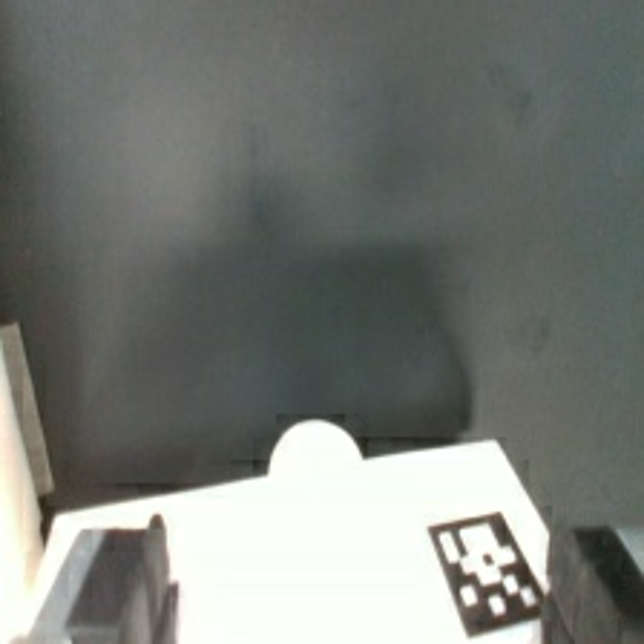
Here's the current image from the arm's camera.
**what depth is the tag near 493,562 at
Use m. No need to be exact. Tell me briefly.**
Roughly 0.09 m.

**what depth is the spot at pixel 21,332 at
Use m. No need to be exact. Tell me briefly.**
Roughly 0.10 m.

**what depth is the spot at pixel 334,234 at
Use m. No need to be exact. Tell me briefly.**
Roughly 0.11 m.

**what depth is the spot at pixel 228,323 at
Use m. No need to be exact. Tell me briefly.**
Roughly 0.11 m.

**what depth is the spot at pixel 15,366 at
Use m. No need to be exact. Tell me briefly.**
Roughly 0.10 m.

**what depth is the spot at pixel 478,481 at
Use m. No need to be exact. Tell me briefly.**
Roughly 0.10 m.

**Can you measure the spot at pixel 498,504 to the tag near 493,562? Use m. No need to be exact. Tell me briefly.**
0.01 m

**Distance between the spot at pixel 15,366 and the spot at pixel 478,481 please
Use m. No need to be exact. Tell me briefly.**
The distance is about 0.10 m.

